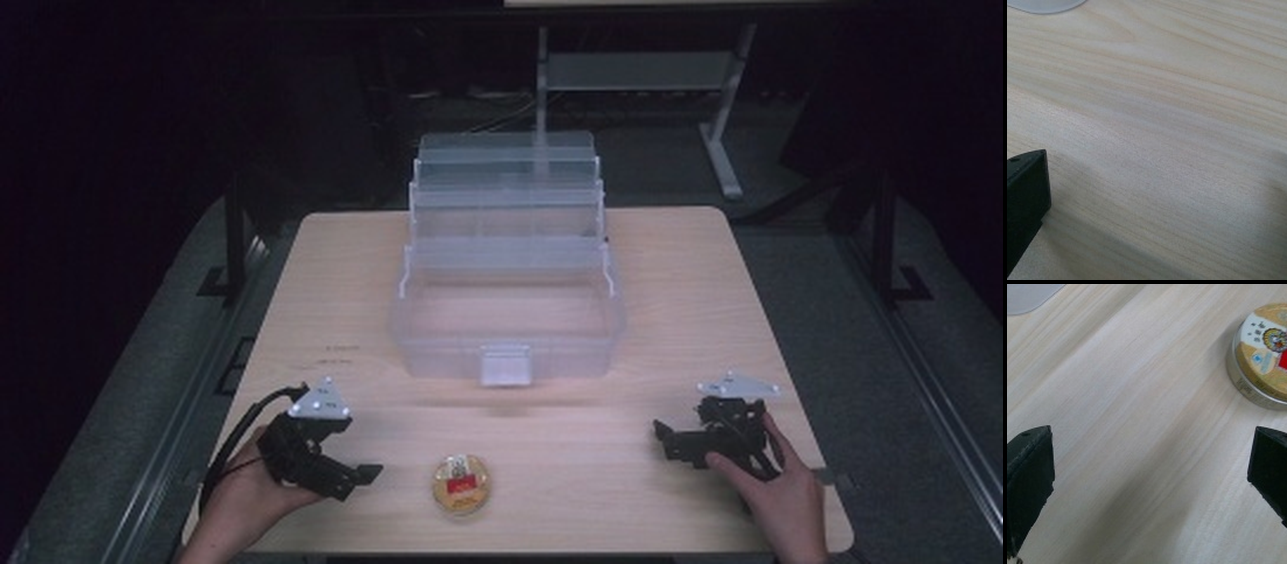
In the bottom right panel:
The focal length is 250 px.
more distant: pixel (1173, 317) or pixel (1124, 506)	pixel (1173, 317)
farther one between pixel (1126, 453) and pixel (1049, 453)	pixel (1126, 453)
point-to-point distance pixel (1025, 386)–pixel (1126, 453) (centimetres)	8.1
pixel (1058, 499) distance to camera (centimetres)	14.5
